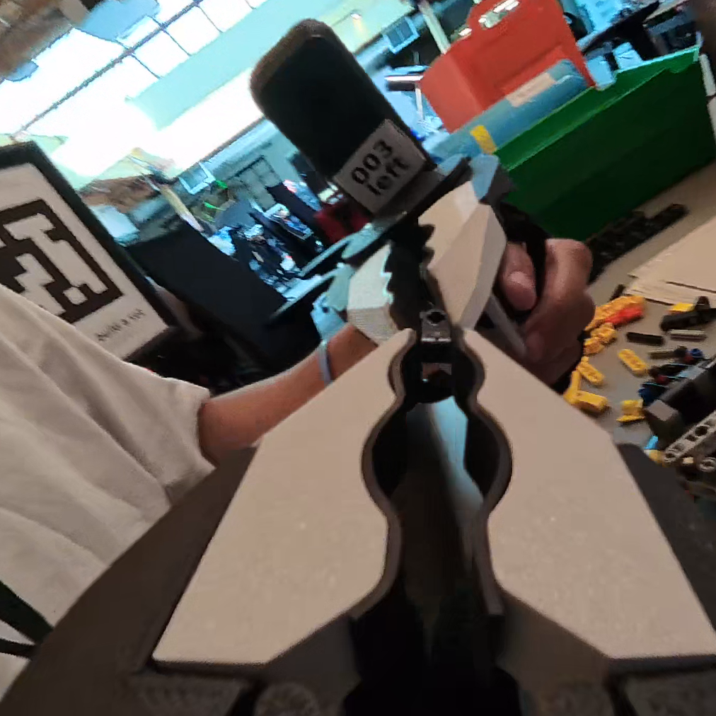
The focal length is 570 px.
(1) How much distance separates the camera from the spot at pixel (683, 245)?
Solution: Its depth is about 41.8 centimeters.
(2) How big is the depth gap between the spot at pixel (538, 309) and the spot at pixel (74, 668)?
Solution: Roughly 15.8 centimeters farther from the camera.
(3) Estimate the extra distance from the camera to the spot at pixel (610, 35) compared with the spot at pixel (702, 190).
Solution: The gap is 100.8 centimeters.
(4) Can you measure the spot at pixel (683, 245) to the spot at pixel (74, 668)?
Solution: That's roughly 47.1 centimeters.
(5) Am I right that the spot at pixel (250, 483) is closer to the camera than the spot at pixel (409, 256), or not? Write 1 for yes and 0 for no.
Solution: 1
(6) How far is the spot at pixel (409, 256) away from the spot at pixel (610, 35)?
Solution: I get 165.0 centimeters.
